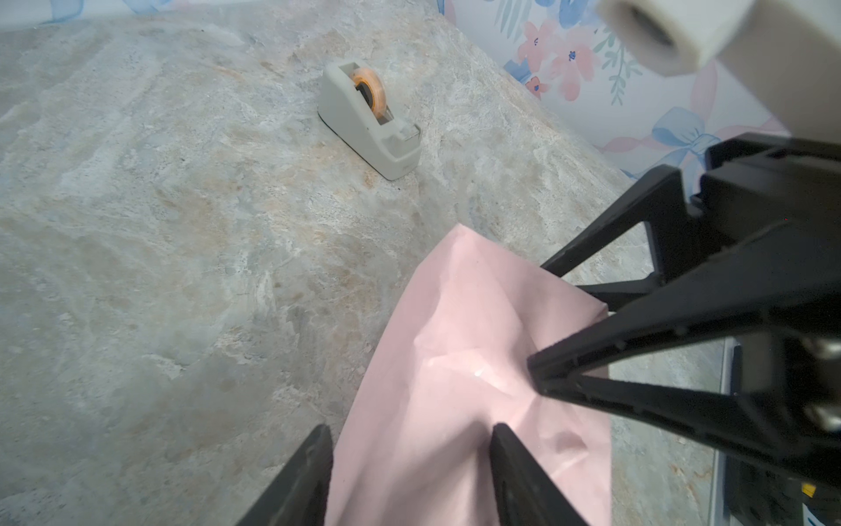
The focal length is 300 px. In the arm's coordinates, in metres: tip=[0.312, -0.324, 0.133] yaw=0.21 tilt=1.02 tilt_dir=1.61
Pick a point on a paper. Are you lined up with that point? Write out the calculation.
Paper: at (454, 319)
Where the gripper would land, going straight down: (411, 439)
Gap right in the picture ≈ 0.015 m
Gap up in the picture ≈ 0.038 m
Picture right, in the arm's axes = (cos(yaw), sin(yaw)) = (cos(0.21), sin(0.21)) = (0.978, 0.208)
Picture up, in the arm's axes = (-sin(yaw), cos(yaw)) = (-0.208, 0.978)
Move = gap right × picture right + gap up × picture up = 0.015 × (0.978, 0.208) + 0.038 × (-0.208, 0.978) = (0.007, 0.040) m
Target = tip + move = (0.312, -0.324) + (0.007, 0.040) = (0.319, -0.284) m
Distance to move = √(0.007² + 0.040²) = 0.041 m
Lined up (within 0.02 m)? 0.041 ≥ 0.02, so no
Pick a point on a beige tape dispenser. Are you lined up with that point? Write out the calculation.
Beige tape dispenser: at (364, 119)
Where the gripper would land, going straight down: (411, 439)
Gap right in the picture ≈ -0.024 m
Gap up in the picture ≈ 0.266 m
Picture right, in the arm's axes = (cos(yaw), sin(yaw)) = (cos(0.21), sin(0.21)) = (0.978, 0.208)
Picture up, in the arm's axes = (-sin(yaw), cos(yaw)) = (-0.208, 0.978)
Move = gap right × picture right + gap up × picture up = -0.024 × (0.978, 0.208) + 0.266 × (-0.208, 0.978) = (-0.079, 0.255) m
Target = tip + move = (0.312, -0.324) + (-0.079, 0.255) = (0.233, -0.069) m
Distance to move = √((-0.079)² + 0.255²) = 0.267 m
Lined up (within 0.02 m)? 0.267 ≥ 0.02, so no
